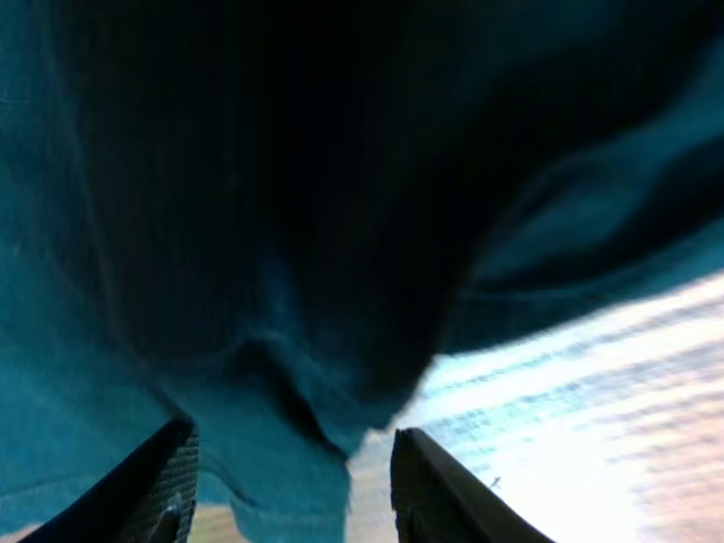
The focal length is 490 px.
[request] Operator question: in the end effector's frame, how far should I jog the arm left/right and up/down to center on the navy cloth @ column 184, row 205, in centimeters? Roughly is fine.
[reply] left by 2; up by 5
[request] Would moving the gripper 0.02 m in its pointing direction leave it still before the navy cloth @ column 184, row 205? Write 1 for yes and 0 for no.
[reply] 0
